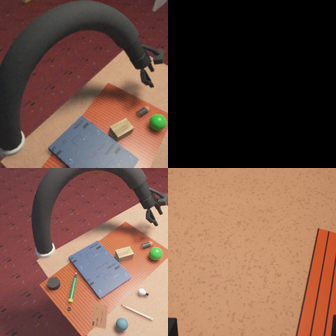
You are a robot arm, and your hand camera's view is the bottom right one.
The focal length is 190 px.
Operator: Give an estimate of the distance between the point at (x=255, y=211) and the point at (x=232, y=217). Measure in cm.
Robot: roughly 2.8 cm
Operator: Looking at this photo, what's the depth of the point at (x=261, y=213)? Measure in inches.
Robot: Maybe 8.7 in.
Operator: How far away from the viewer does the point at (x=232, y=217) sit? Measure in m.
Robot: I'd estimate 0.217 m.
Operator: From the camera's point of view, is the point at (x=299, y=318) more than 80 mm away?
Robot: Yes
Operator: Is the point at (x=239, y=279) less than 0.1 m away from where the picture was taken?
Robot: No
